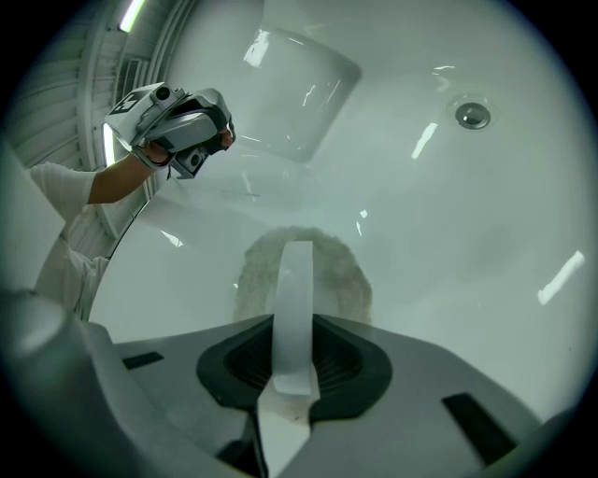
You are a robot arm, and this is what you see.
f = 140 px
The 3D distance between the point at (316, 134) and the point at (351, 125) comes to 7.1 inches.
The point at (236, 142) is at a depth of 21.4 inches.
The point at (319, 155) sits 19.7 inches from the camera.
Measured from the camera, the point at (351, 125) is 14.4 inches away.
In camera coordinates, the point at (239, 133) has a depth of 21.1 inches.
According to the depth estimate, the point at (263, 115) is 19.4 inches from the camera.
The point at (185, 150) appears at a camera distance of 6.2 inches.
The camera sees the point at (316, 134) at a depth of 19.7 inches.
